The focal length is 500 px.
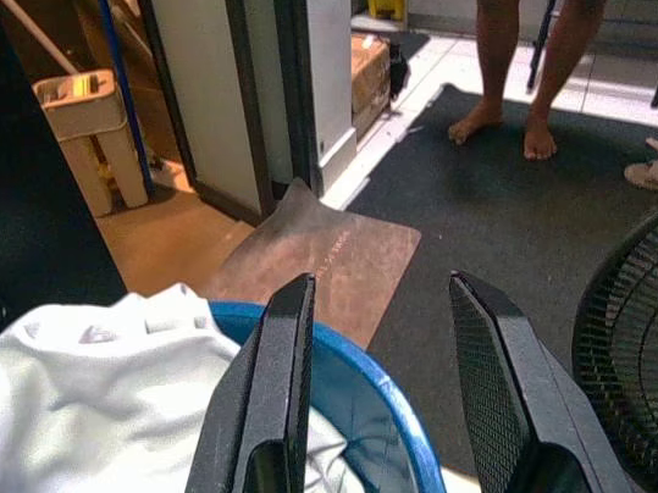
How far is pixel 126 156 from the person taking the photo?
1.16 metres

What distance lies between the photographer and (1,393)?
28.0 cm

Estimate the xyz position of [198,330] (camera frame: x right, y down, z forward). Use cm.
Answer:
(-8.7, 5.5, 33.1)

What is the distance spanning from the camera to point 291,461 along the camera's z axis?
70 millimetres

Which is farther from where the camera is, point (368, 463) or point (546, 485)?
point (368, 463)

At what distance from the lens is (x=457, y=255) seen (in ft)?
3.50

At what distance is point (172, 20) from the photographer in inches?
36.47

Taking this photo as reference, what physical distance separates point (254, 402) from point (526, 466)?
0.132 feet

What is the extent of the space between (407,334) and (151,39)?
0.78 m

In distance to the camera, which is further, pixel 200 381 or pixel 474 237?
pixel 474 237

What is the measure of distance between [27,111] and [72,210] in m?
0.09

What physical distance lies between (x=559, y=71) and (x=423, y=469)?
125.4 cm

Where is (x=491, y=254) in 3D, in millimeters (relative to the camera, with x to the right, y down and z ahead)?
(345, 16, 1058)

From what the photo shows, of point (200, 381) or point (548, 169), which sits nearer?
point (200, 381)

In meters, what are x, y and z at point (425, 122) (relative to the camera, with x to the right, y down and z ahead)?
(0.286, -0.371, 1.465)

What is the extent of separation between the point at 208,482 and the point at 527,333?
0.182 feet

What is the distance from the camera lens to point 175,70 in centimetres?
101.7

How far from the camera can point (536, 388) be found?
0.248ft

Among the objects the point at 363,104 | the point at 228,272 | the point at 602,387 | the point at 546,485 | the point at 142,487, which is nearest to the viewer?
the point at 546,485

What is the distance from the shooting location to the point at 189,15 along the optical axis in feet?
2.92

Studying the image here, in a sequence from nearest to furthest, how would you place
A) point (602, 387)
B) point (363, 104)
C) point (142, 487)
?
point (142, 487)
point (602, 387)
point (363, 104)

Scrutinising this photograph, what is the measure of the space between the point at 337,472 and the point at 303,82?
840 millimetres

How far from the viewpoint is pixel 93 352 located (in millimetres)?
306
